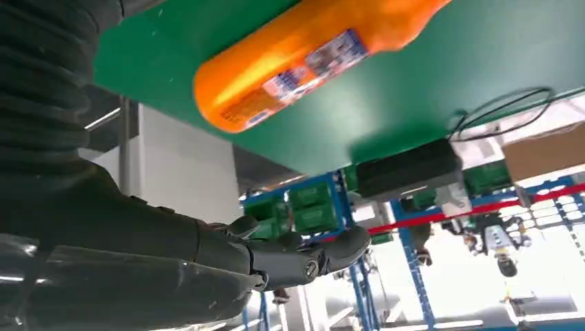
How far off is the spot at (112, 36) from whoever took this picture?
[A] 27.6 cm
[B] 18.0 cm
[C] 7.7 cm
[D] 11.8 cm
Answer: A
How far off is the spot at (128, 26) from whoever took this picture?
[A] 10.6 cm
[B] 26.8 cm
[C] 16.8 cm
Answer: B
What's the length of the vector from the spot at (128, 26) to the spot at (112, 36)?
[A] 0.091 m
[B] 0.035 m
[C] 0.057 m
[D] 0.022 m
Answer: D
